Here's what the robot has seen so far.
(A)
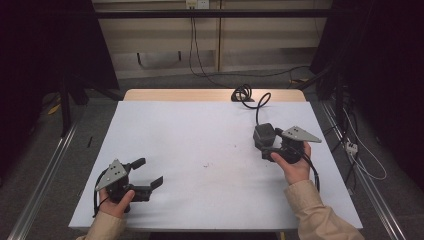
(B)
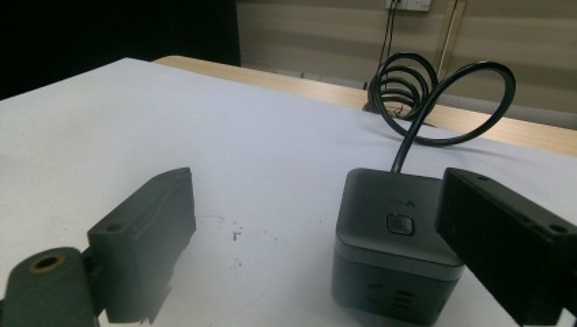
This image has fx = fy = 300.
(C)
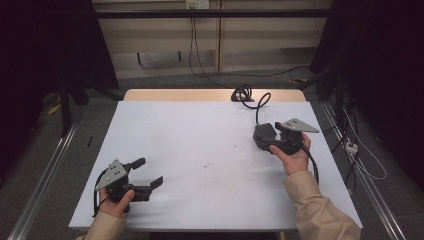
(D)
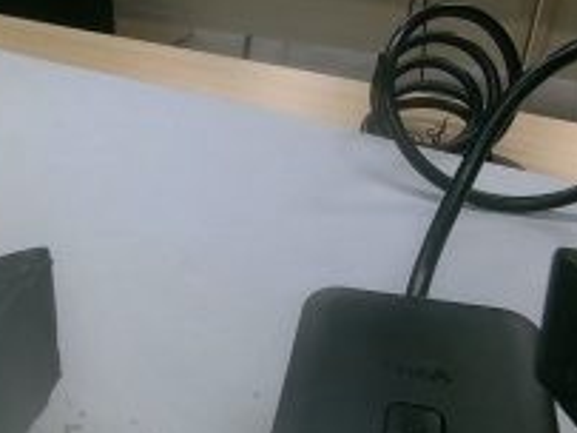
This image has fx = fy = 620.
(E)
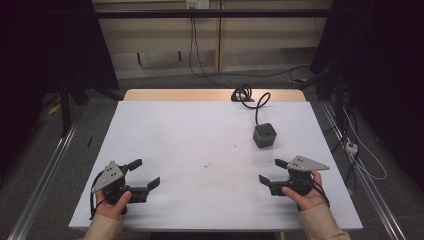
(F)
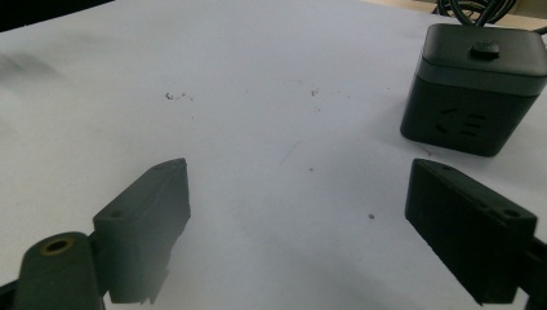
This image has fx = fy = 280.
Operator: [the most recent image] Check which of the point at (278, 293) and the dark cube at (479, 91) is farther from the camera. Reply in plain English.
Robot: The dark cube at (479, 91) sits farther back.
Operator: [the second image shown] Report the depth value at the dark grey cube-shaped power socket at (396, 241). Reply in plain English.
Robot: The dark grey cube-shaped power socket at (396, 241) sits about 13.4 cm away.
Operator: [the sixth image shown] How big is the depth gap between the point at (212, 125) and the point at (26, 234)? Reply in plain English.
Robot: Depth difference is 5.7 cm.
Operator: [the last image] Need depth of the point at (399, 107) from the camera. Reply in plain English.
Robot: About 21.4 cm.
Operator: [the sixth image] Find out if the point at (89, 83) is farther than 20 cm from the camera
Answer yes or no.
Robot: Yes
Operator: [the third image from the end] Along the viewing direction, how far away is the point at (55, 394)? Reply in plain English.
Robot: It's about 20.6 cm away.
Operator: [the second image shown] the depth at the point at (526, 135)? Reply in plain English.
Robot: Maybe 33.3 cm.
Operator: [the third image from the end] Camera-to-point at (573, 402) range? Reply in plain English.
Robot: The depth is 10.1 cm.
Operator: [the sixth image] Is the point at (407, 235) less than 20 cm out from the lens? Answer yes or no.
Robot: Yes
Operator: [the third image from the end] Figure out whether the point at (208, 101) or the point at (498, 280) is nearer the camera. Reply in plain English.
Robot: That's the point at (498, 280).
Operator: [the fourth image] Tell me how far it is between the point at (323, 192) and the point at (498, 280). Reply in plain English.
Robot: It comes to 9.2 cm.
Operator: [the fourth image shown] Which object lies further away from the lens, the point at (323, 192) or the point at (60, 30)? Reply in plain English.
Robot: The point at (60, 30) is further.
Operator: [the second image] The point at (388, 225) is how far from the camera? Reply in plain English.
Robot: 14.2 cm.
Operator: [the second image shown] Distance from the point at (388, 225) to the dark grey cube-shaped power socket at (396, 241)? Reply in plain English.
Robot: My estimate is 1.0 cm.
